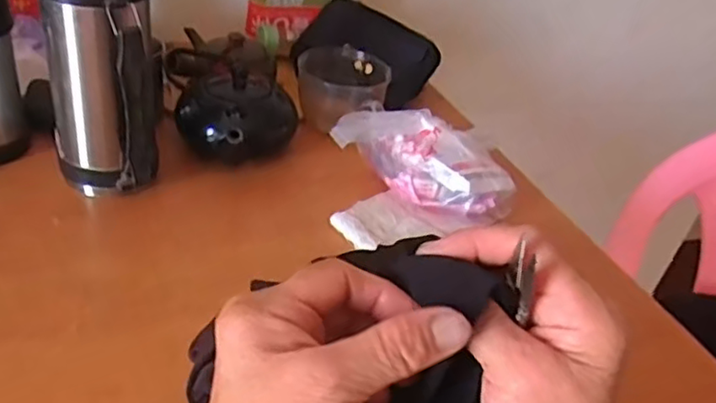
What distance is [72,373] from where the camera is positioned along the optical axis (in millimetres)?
421

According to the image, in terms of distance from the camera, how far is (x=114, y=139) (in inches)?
22.37

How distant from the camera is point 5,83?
0.592 metres

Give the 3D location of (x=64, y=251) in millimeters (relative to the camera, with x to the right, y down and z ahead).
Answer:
(-241, 41, 523)

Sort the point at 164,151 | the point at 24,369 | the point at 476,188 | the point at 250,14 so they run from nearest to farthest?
the point at 24,369 < the point at 476,188 < the point at 164,151 < the point at 250,14

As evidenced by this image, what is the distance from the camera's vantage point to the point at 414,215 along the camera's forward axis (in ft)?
1.954

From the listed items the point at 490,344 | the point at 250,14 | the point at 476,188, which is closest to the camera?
the point at 490,344

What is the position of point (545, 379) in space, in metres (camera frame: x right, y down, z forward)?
(0.073, 0.070, 0.258)

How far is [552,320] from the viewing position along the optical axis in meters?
0.274

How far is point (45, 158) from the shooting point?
63.3cm

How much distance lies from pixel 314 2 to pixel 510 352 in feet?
2.357

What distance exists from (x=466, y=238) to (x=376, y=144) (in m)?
0.379

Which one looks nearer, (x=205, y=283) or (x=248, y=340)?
(x=248, y=340)

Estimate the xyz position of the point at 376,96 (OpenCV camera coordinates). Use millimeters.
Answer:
(21, -117, 732)

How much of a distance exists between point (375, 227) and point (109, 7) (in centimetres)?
28.1

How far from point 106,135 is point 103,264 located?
0.120 meters

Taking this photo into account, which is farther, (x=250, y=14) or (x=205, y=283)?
(x=250, y=14)

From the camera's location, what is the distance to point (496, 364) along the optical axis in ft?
0.887

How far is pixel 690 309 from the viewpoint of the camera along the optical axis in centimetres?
94.9

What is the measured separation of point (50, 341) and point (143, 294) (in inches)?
3.00

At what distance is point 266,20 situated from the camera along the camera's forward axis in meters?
0.884

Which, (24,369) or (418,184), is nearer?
(24,369)

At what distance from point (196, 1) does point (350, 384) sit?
776 mm
